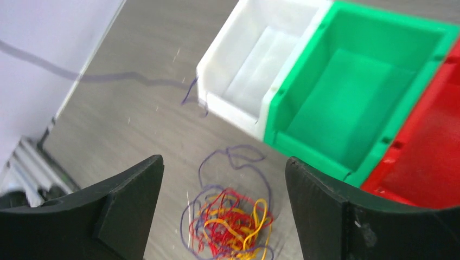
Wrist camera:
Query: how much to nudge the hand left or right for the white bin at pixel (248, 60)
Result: Right 3.8 cm.
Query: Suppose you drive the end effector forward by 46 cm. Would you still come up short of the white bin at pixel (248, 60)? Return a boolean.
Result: False
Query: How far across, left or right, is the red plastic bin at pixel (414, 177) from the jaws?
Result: Right 21.2 cm.
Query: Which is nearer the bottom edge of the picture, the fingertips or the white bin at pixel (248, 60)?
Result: The fingertips.
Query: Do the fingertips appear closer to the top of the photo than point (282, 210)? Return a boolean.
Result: True.
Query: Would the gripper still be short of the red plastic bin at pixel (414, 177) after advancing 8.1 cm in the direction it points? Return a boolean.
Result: False
